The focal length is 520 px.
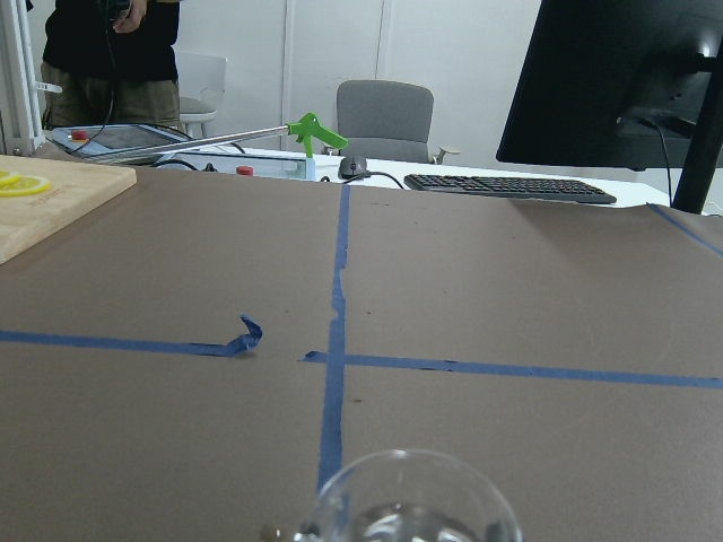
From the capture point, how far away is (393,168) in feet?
4.14

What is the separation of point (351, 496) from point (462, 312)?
0.618 ft

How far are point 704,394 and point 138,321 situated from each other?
13.30 inches

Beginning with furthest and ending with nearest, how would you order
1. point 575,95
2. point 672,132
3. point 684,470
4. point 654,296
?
point 672,132
point 575,95
point 654,296
point 684,470

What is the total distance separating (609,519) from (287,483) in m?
0.13

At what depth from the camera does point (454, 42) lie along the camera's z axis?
2390 mm

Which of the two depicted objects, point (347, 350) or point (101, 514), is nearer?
point (101, 514)

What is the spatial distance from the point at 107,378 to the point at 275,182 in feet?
1.35

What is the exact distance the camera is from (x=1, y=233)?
0.37 metres

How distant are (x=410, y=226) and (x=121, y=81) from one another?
133.2cm

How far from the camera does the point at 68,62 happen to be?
1471mm

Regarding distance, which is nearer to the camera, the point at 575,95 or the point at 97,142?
the point at 575,95

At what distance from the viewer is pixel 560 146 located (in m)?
0.74

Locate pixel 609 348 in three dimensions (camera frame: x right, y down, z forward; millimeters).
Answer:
(162, 52, 343)

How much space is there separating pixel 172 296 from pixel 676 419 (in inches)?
12.25

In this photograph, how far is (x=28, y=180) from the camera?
0.48 meters

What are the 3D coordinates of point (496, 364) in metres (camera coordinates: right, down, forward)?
(0.080, 0.057, 0.312)

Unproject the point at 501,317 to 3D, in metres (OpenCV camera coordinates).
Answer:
(0.098, 0.034, 0.369)

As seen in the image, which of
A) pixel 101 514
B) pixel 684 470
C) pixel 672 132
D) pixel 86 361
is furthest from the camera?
pixel 672 132

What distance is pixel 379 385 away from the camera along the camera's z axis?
28.2cm

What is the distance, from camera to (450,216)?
583mm

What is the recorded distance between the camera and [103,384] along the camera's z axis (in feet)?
0.85

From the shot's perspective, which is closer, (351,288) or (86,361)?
(86,361)
